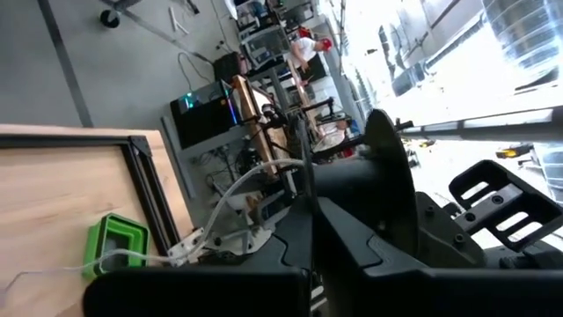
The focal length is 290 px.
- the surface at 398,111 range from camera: 539.9 centimeters.
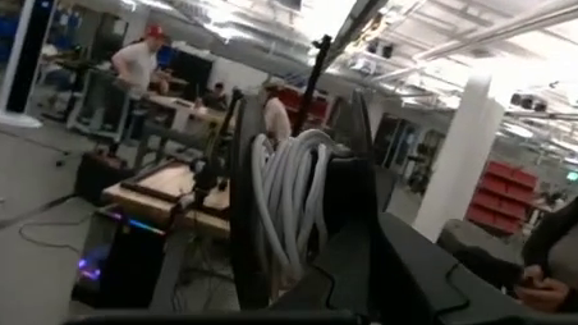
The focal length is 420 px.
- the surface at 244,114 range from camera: 12.7 centimeters.
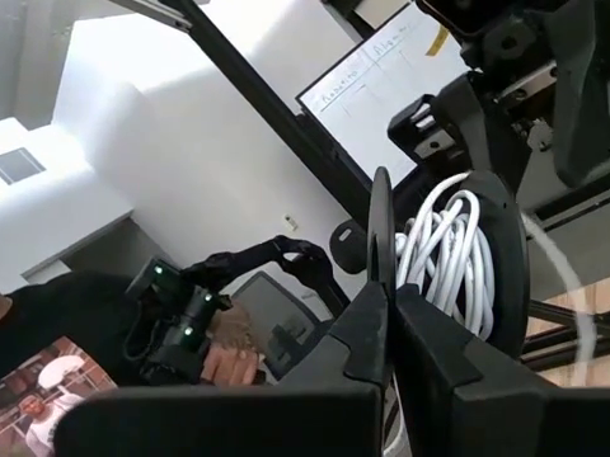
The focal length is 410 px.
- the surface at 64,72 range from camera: 322.8 centimeters.
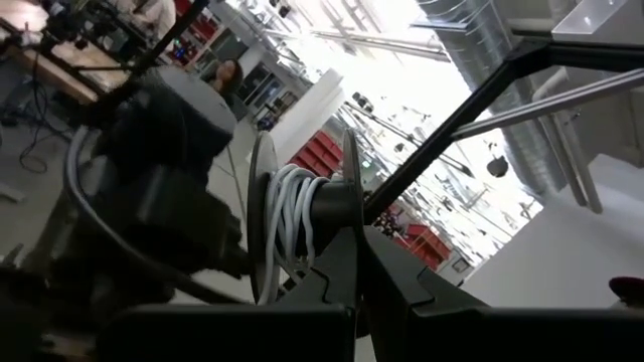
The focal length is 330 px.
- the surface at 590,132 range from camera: 298.9 centimeters.
